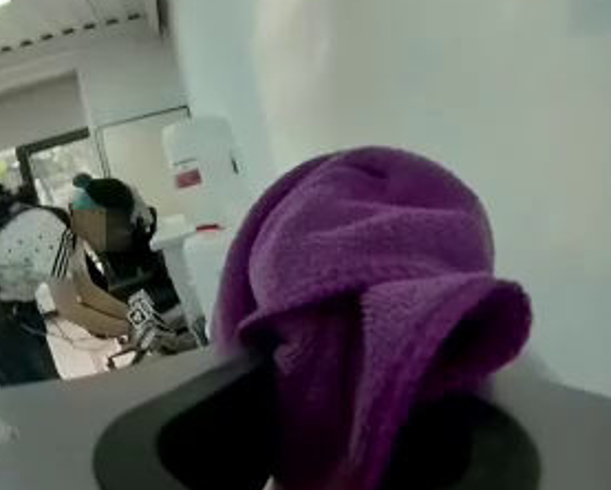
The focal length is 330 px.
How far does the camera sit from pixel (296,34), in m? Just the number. 0.445
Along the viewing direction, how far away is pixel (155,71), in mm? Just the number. 3429
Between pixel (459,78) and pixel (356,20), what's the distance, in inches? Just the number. 6.2
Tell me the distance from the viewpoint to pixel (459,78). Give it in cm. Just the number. 22.3
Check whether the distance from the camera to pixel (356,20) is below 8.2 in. no
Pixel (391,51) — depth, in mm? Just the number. 281
